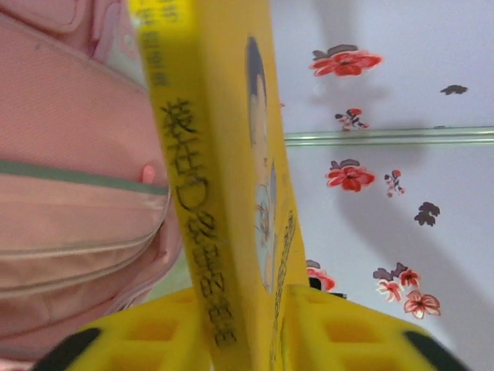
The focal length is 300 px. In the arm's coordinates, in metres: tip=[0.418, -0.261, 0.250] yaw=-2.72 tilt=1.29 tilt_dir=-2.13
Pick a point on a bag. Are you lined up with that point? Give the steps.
Bag: at (69, 154)
Going straight down, the gripper lands: left of the image
Error right in the image ≈ 0.071 m
Error up in the image ≈ 0.058 m
Image right, in the arm's axes = (cos(yaw), sin(yaw)) = (cos(-2.72), sin(-2.72)) = (-0.912, -0.409)
Image up, in the arm's axes = (-sin(yaw), cos(yaw)) = (0.409, -0.912)
Move = error right × image right + error up × image up = 0.071 × (-0.912, -0.409) + 0.058 × (0.409, -0.912) = (-0.041, -0.082) m
Goal = tip + move = (0.418, -0.261) + (-0.041, -0.082) = (0.377, -0.343) m
Distance to move = √((-0.041)² + (-0.082)²) = 0.092 m
Lined up (within 0.02 m)? 0.092 ≥ 0.02, so no
